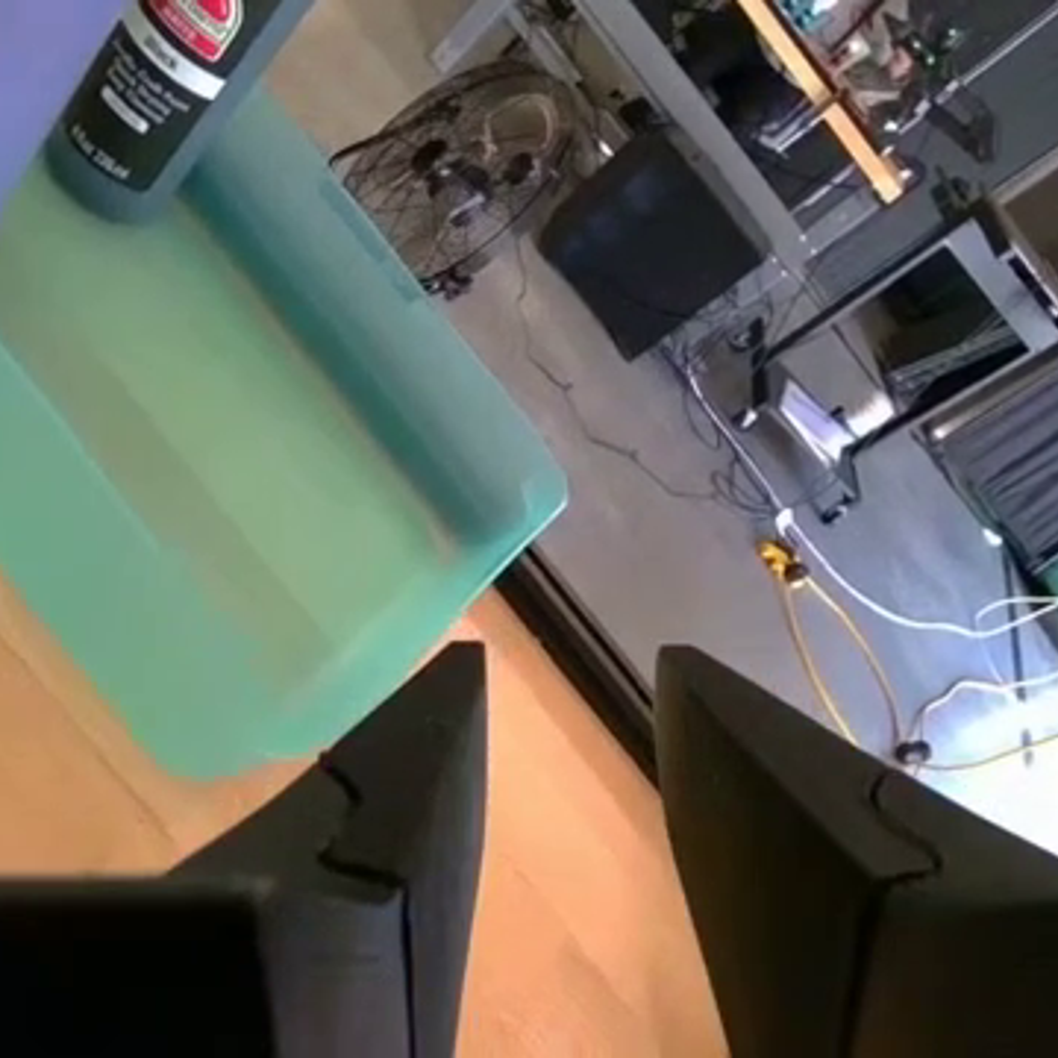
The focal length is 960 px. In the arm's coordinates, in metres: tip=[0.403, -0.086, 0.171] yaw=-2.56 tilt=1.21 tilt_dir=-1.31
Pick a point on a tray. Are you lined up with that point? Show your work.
Tray: at (233, 504)
Where the gripper would land, going straight down: (3, 1021)
Offset right in the picture ≈ 0.023 m
Offset up in the picture ≈ 0.175 m
Picture right, in the arm's axes = (cos(yaw), sin(yaw)) = (cos(-2.56), sin(-2.56)) = (-0.836, -0.549)
Picture up, in the arm's axes = (-sin(yaw), cos(yaw)) = (0.549, -0.836)
Move = offset right · picture right + offset up · picture up = 0.023 · (-0.836, -0.549) + 0.175 · (0.549, -0.836) = (0.077, -0.159) m
New position = tip + move = (0.403, -0.086) + (0.077, -0.159) = (0.480, -0.245) m
Length of the move = √(0.077² + (-0.159)²) = 0.177 m
Lined up (within 0.02 m)? 0.177 ≥ 0.02, so no
